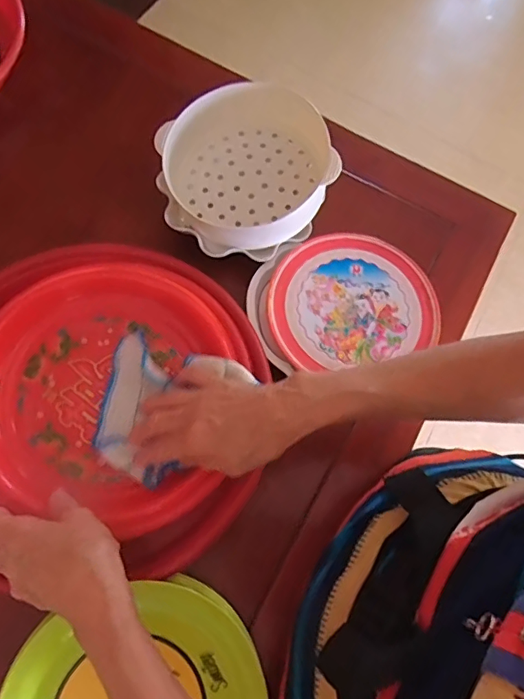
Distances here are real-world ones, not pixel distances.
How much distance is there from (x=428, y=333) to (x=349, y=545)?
0.234 metres

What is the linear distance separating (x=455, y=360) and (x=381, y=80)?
5.872 feet

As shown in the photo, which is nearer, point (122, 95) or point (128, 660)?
point (128, 660)

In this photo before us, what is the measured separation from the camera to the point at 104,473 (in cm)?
44.4

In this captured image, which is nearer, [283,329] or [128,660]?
[128,660]

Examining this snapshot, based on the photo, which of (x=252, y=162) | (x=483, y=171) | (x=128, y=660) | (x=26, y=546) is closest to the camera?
(x=128, y=660)

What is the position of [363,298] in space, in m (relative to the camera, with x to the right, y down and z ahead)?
(0.104, -0.052, 0.514)

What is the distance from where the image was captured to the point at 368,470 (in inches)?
22.40

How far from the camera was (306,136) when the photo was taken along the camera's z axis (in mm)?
556

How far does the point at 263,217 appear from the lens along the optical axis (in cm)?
53.5

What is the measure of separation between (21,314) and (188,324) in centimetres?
15.7

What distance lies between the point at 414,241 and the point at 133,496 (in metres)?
0.433

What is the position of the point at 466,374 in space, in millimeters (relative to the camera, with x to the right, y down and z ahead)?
(144, 18, 352)

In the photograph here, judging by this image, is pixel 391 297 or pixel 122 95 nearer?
pixel 391 297

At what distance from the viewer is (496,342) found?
35.4cm

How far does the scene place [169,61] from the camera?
645mm

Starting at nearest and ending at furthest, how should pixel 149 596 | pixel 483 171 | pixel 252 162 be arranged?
1. pixel 149 596
2. pixel 252 162
3. pixel 483 171

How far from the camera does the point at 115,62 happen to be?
2.109ft

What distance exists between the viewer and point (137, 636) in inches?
12.26

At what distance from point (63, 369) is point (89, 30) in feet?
1.552

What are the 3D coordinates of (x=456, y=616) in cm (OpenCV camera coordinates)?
(10.8, 14.7, 27.6)

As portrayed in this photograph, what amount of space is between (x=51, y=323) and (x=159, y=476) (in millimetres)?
185

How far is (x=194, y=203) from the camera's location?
54.5 centimetres
